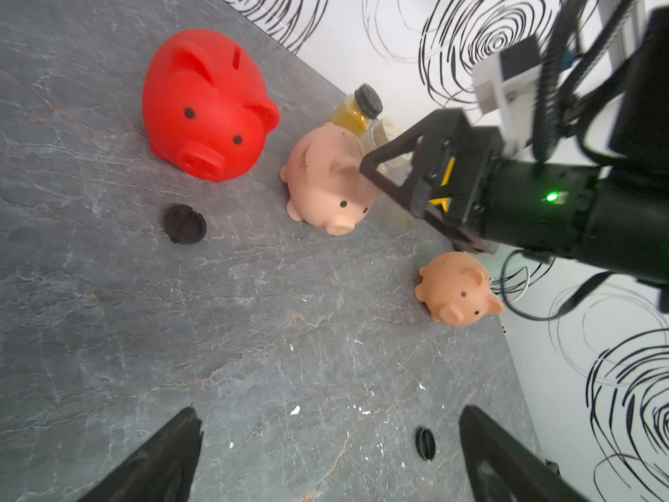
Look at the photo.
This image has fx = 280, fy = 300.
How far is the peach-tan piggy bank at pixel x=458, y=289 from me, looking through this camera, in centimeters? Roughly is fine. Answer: 43 cm.
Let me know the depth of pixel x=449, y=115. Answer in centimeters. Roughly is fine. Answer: 18 cm.
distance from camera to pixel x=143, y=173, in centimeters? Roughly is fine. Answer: 25 cm.
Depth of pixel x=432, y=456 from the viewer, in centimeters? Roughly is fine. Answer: 37 cm.
